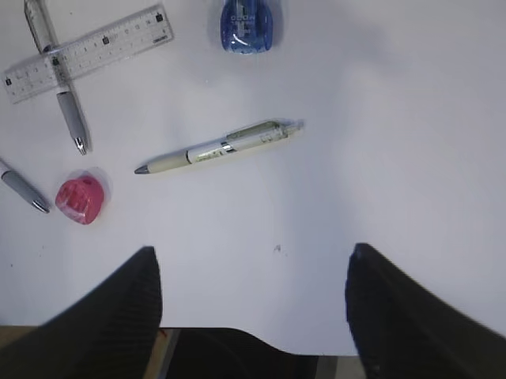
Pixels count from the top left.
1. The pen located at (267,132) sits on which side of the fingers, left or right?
Right
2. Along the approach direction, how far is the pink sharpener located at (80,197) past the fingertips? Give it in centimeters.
21.1 cm
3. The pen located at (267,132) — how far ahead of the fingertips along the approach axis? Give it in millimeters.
183 mm
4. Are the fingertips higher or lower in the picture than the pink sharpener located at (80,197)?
Lower
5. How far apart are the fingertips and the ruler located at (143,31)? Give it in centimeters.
25.6 cm
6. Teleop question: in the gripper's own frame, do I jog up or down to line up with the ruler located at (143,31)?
Up
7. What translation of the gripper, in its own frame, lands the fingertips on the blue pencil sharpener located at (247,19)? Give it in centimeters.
0.1 cm right, then 5.9 cm up, then 19.5 cm forward
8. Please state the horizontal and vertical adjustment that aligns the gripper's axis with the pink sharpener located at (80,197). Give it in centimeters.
14.7 cm left, then 8.9 cm down
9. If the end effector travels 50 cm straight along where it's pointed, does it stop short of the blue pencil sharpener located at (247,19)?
No
